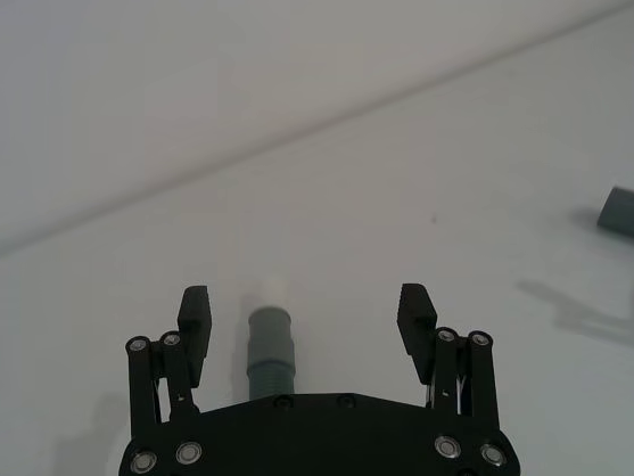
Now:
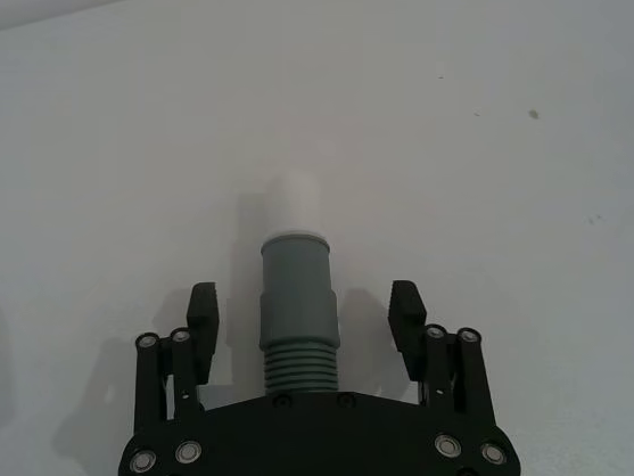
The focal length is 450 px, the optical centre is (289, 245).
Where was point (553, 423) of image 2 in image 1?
hidden
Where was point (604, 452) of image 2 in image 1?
hidden
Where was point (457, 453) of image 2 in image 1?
on the gripper
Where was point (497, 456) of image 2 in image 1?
on the gripper
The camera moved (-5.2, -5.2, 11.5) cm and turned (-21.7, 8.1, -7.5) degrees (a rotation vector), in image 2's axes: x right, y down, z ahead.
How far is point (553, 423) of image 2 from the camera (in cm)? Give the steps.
Match in image 1: hidden, so can't triangulate
Depth by eye ~ 16.0 cm
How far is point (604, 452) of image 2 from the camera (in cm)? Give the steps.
Match in image 1: hidden, so can't triangulate
Depth by eye ~ 15.8 cm
